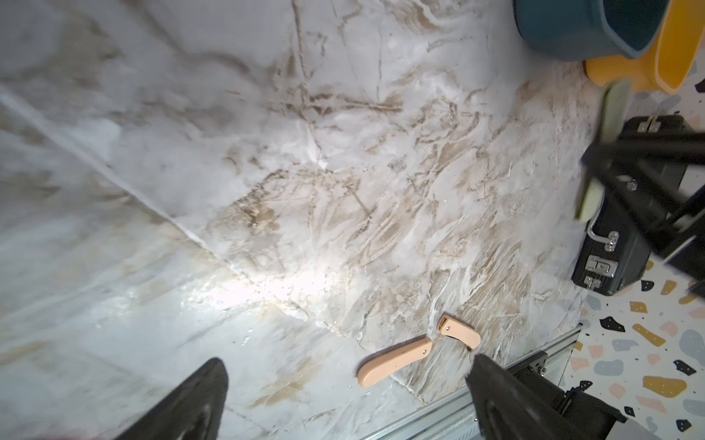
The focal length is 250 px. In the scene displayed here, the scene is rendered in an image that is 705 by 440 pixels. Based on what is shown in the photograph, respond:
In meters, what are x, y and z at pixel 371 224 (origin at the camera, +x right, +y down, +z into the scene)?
(0.020, -0.003, 0.210)

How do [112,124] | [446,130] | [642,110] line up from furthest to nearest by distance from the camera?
[642,110] → [446,130] → [112,124]

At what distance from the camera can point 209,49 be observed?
0.129 meters

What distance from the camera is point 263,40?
0.139 meters

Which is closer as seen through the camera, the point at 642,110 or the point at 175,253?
the point at 175,253

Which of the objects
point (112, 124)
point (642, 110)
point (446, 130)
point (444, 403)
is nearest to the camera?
point (112, 124)

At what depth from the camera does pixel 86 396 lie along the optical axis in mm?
141

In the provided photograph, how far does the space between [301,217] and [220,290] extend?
0.226 feet

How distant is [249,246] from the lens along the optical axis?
0.542ft

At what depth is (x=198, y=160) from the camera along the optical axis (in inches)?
5.47

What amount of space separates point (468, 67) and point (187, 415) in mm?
281

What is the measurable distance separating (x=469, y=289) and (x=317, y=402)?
21.5cm

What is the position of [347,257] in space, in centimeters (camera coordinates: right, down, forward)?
(-0.1, 2.3, 20.7)

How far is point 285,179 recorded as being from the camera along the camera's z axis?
0.165 meters

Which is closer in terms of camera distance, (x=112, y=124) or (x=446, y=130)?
(x=112, y=124)

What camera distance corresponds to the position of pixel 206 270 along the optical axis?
156mm

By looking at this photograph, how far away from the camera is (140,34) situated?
115 mm

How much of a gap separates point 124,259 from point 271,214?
81mm

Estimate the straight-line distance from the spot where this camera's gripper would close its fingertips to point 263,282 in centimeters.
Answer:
10.2

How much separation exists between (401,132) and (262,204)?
122 millimetres

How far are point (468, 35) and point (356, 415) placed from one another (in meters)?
0.360

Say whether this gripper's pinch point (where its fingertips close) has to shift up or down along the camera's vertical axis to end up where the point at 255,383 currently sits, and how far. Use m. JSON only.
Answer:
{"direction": "down", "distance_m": 0.064}

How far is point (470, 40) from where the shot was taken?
0.212 m

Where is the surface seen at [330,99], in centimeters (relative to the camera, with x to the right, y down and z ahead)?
(-1.2, -8.1, 16.6)

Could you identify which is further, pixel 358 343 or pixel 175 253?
pixel 358 343

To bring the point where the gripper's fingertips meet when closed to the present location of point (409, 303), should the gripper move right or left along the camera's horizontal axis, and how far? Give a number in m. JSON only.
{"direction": "right", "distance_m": 0.065}

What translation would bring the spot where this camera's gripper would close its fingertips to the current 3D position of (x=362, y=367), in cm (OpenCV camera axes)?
(1.5, 8.0, 15.3)
